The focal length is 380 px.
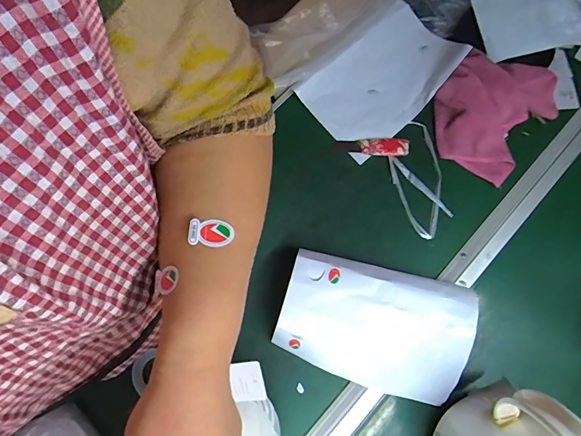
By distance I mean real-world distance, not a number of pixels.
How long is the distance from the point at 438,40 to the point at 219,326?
53.7 centimetres

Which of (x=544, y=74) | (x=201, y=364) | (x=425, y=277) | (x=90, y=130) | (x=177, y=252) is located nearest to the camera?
(x=90, y=130)

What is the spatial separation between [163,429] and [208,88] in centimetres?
21.0

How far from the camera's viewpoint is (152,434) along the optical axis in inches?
8.18

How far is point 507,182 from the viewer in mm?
538

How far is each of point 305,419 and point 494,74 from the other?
528 millimetres

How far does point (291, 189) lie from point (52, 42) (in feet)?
1.30

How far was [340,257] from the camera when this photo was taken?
497 millimetres

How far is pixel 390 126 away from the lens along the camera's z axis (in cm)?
56.1

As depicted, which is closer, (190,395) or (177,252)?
(190,395)

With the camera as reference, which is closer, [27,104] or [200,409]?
[27,104]

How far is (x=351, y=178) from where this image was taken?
1.792ft

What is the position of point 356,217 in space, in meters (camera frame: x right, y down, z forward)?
(0.093, 0.000, 0.536)

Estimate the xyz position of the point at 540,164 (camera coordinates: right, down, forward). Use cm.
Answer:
(36.6, -7.8, 55.6)

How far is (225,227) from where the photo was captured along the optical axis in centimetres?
26.3

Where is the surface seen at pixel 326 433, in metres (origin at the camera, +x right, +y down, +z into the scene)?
(0.045, 0.269, 0.474)

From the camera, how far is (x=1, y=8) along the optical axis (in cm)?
14.3

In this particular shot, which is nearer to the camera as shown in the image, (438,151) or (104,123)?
(104,123)

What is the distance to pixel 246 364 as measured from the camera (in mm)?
330

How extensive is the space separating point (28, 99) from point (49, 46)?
0.03m

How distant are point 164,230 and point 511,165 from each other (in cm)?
49.6

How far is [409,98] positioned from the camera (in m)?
0.56

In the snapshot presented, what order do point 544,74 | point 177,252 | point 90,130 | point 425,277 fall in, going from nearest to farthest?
point 90,130
point 177,252
point 425,277
point 544,74
